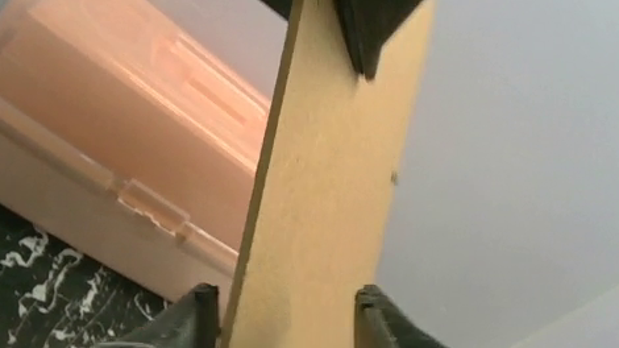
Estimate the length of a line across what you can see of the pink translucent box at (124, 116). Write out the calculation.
Real size ~ 26.1 cm
Opposite edges: (54, 234), (178, 29)
Apparent size = sqrt((178 - 54)**2 + (234 - 29)**2) = 240 px
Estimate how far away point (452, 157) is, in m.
0.806
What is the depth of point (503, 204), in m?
0.855
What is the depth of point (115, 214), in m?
0.577
